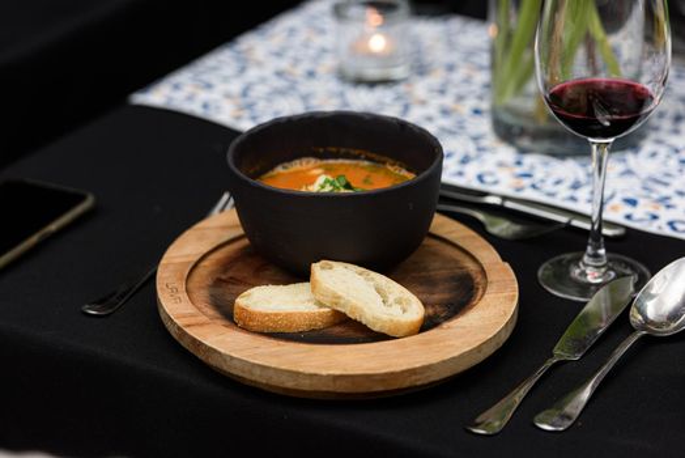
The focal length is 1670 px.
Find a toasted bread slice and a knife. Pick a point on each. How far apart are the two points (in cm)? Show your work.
Toasted bread slice: at (367, 297), depth ~ 106.5 cm
Knife: at (530, 208), depth ~ 127.8 cm
Offset across the image ~ 14.1 cm
Depth offset = 127.8 - 106.5 = 21.3 cm
Distance = sqrt(offset across the image**2 + depth offset**2) = sqrt(14.1**2 + 21.3**2) = 25.5 cm
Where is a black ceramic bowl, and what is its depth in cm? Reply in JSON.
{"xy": [335, 213], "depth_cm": 108.6}
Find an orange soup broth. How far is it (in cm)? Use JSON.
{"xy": [335, 169], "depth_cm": 121.8}
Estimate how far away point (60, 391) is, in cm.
113.0
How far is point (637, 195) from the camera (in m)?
1.331
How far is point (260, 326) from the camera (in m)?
1.064
